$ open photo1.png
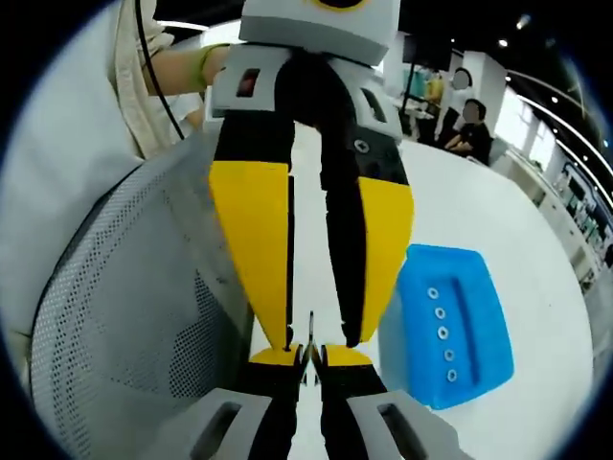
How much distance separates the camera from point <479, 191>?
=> 0.433 m
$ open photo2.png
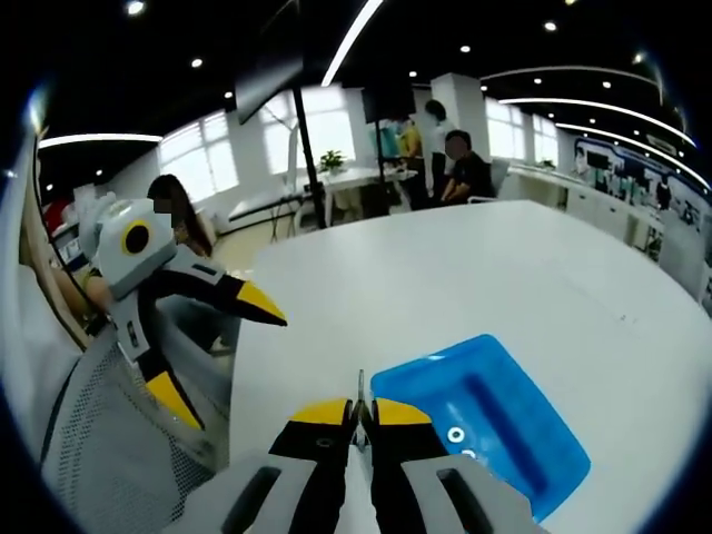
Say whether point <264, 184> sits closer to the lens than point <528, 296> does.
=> no
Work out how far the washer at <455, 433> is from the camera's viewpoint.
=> 0.166 m
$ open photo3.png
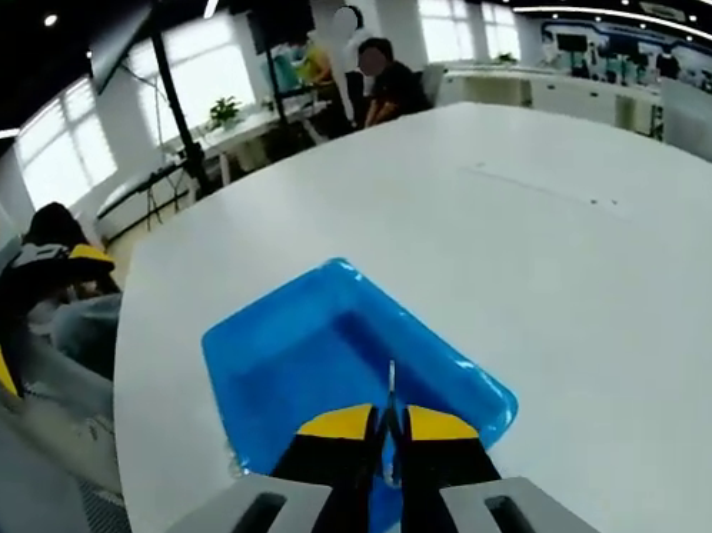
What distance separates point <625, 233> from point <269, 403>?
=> 0.389 m
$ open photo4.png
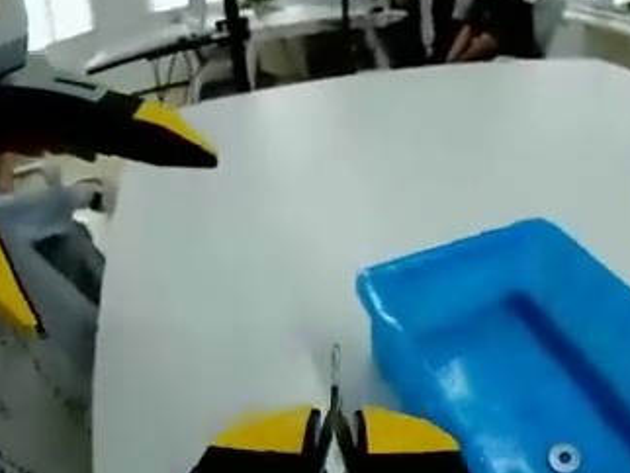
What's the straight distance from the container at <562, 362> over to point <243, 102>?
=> 0.592 m
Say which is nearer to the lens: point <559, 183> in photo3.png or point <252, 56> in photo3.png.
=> point <559, 183> in photo3.png
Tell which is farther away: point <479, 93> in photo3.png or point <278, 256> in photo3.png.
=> point <479, 93> in photo3.png
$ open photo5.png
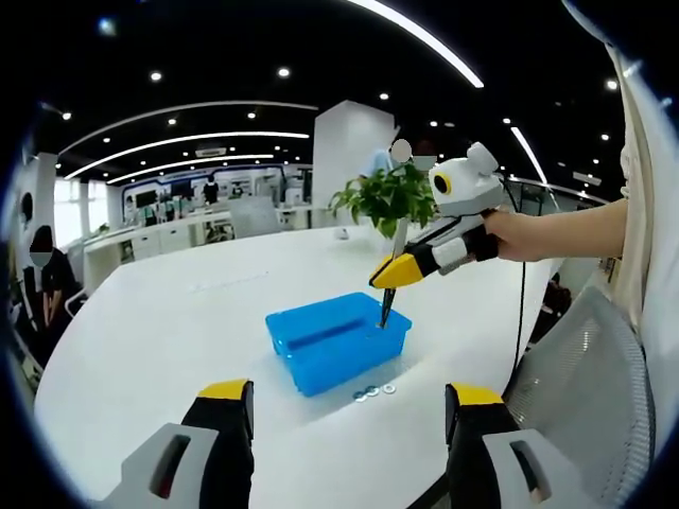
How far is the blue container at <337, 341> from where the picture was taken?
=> 0.326 m
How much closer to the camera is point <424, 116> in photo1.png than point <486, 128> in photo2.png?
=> 1.415 m
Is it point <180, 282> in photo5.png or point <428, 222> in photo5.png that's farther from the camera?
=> point <428, 222> in photo5.png
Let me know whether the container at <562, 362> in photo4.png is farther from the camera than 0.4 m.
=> no
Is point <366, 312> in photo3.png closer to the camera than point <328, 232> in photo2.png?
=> yes
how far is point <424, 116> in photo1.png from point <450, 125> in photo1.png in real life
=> 0.498 m
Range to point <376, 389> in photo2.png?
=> 0.172 m
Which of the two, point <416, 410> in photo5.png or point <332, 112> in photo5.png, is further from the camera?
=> point <332, 112> in photo5.png
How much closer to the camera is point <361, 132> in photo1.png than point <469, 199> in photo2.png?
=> 1.606 m
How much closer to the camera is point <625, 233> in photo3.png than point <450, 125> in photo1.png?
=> 1.363 m
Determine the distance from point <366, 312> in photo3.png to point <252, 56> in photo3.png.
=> 4.195 m
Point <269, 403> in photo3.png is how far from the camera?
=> 0.194 m
